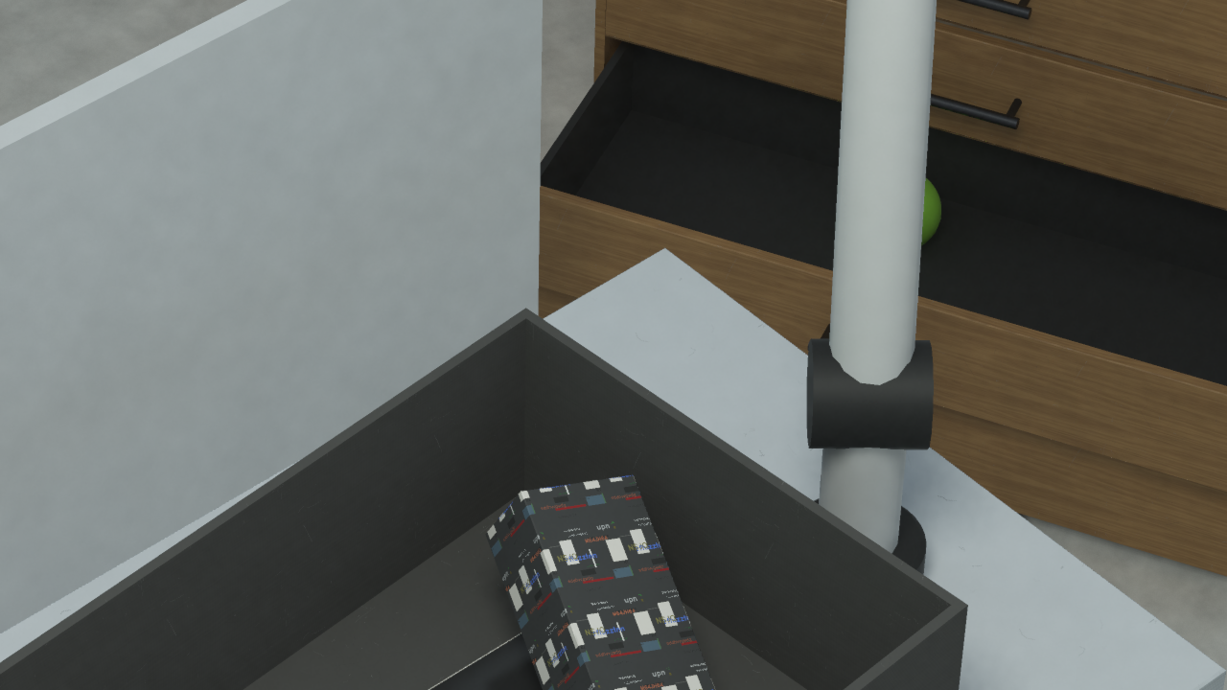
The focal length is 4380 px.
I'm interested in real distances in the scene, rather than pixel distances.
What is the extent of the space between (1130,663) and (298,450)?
733mm

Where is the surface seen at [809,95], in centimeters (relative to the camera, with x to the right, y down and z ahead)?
(18.6, -23.7, 415.3)

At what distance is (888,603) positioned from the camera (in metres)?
2.867

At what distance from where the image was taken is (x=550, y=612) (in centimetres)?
290.8

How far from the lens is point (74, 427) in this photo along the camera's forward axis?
3206 millimetres

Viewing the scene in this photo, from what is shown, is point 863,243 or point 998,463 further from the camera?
point 998,463

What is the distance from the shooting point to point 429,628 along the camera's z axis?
3022 mm

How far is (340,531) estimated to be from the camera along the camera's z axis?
296.8 centimetres

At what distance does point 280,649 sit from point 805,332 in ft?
3.557

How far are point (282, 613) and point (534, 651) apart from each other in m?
0.176

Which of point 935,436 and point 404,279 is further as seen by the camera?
point 935,436

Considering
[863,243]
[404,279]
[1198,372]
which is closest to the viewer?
[863,243]

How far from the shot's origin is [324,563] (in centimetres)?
297.3

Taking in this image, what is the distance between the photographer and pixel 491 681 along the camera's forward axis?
2975 mm

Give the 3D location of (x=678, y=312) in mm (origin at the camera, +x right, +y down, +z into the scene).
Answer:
(48, -24, 3269)

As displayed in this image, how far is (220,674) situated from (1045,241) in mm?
1396

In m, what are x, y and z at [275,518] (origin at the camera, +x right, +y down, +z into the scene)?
(-0.224, 0.115, 2.901)

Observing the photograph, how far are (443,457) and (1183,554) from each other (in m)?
1.169

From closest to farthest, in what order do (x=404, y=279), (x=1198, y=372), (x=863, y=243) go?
1. (x=863, y=243)
2. (x=404, y=279)
3. (x=1198, y=372)

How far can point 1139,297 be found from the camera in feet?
13.361

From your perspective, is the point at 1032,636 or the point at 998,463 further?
the point at 998,463

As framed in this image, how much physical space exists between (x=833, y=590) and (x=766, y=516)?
67mm

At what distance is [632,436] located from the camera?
2987 mm
